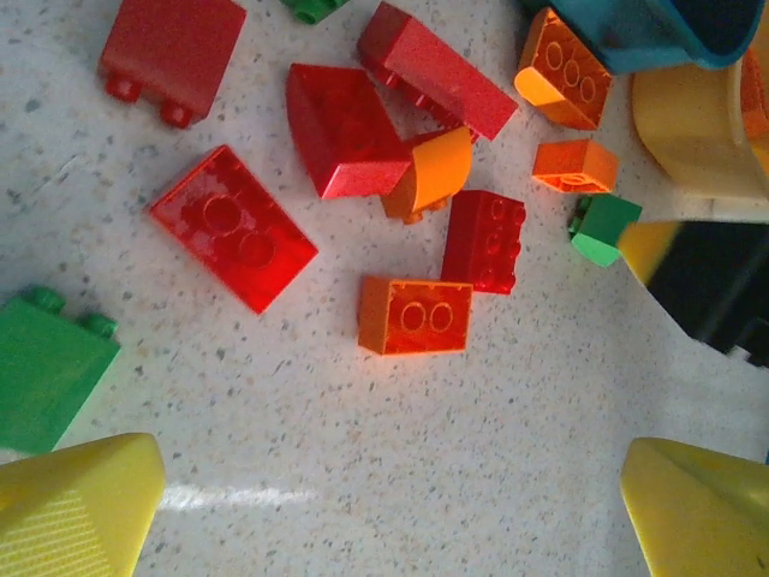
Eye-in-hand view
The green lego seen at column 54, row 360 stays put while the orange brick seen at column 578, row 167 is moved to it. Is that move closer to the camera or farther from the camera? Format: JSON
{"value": "closer"}
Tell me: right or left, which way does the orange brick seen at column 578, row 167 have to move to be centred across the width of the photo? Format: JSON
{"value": "left"}
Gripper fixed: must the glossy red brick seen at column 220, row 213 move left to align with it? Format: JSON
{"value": false}
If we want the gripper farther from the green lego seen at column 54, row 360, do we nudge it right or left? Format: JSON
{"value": "right"}
